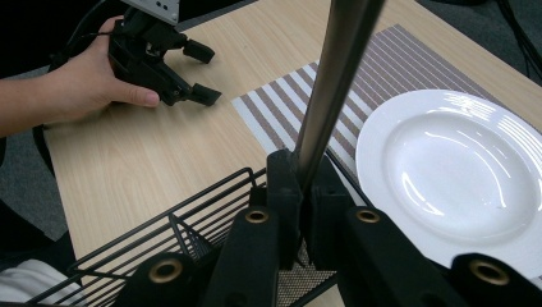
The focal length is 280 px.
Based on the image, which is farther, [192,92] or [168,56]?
[168,56]

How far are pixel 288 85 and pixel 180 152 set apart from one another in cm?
17.1

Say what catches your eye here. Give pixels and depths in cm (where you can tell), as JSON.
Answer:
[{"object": "white plate", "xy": [448, 166], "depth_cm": 31.4}, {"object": "striped placemat", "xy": [288, 109], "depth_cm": 36.8}, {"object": "long metal utensil", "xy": [332, 82]}, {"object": "black wire basket", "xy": [159, 224]}]

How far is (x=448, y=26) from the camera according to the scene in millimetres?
439

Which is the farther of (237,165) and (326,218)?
(237,165)

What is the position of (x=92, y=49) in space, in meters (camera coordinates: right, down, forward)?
(-0.198, -0.116, 0.307)

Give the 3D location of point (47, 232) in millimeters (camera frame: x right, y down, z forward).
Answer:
(-775, 275, 960)

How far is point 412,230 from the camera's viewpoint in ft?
0.857

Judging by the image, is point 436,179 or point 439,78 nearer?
point 436,179

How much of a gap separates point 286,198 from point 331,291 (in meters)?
0.231

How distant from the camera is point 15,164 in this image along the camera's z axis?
3.576ft

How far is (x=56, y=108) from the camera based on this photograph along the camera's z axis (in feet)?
0.999

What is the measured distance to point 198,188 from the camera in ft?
1.050

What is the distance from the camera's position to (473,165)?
1.027 ft

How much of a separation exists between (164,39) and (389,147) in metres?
0.283

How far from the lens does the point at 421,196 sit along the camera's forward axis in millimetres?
299

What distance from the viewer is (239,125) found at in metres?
0.359

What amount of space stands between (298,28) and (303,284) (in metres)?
0.371
